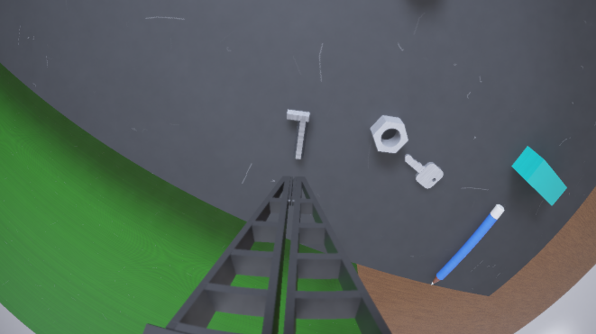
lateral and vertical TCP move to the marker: right by 0.195 meters / down by 0.140 meters
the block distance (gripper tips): 0.240 meters
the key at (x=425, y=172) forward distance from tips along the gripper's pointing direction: 0.059 meters
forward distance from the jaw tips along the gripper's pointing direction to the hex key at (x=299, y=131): 0.057 meters
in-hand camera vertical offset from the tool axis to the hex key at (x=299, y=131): up by 0.003 meters
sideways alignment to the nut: right by 0.076 meters
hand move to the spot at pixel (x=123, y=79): left by 0.157 meters / up by 0.050 meters / forward by 0.068 meters
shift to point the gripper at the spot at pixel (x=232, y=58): left by 0.050 meters / up by 0.061 meters
